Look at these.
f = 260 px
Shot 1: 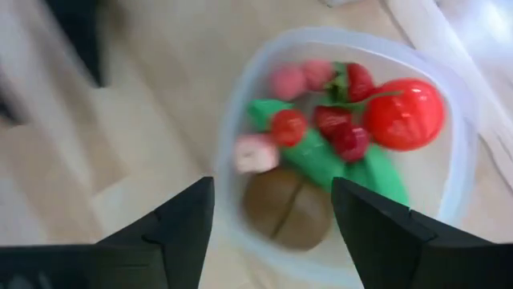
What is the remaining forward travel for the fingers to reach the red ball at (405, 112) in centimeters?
For the fingertips to be even with the red ball at (405, 112), the arm must advance 6.5cm.
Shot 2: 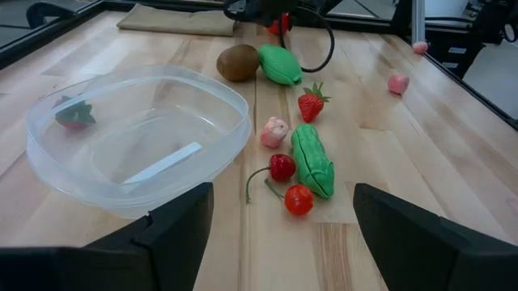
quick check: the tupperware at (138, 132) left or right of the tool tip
Relative to my fingers, the tupperware at (138, 132) is on my left.
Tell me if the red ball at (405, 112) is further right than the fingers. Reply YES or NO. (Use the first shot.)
YES.
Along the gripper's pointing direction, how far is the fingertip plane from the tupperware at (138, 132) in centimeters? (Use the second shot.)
The gripper's remaining advance to be level with the tupperware at (138, 132) is 16.8cm.
